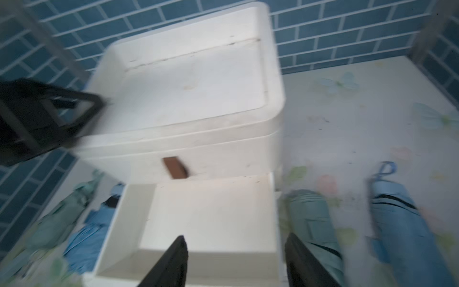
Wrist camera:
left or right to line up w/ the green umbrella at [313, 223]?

right

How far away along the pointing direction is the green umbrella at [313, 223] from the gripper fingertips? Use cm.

approx. 13.7 cm

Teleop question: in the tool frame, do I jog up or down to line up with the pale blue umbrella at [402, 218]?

down

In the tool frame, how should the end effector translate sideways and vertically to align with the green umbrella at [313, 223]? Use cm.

right: 14.1 cm, down: 14.8 cm

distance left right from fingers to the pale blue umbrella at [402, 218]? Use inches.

right: 10.7 in

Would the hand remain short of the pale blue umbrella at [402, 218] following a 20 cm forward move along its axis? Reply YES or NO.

NO

